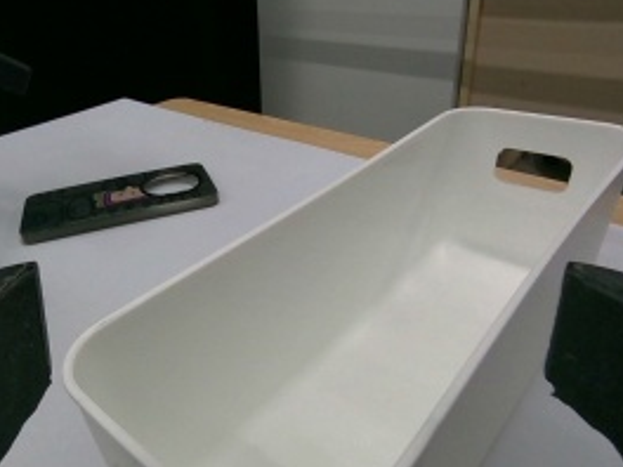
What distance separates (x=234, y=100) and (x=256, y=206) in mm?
1334

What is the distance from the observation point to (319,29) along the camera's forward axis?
5.530 ft

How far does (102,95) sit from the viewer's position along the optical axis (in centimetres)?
128.0

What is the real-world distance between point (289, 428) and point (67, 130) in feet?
1.810

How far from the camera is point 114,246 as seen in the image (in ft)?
1.225

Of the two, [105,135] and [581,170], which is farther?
[105,135]

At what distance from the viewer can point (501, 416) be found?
0.210 metres

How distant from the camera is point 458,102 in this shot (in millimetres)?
1532

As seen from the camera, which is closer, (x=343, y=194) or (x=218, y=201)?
(x=343, y=194)

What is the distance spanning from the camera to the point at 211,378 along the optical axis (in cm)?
20.2

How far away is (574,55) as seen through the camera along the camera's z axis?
1.322 m

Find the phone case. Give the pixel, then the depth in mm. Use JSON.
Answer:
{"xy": [116, 201], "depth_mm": 416}

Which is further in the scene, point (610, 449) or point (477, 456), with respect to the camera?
point (610, 449)

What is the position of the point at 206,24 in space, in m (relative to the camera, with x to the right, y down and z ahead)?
(-0.311, -0.614, 1.491)

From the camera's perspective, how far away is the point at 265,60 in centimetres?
186.8

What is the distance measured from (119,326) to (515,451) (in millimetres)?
170

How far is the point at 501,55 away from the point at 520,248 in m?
1.239

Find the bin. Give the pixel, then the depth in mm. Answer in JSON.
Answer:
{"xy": [364, 352], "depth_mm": 271}

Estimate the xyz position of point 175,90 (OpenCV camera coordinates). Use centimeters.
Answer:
(-39.9, -41.9, 147.4)
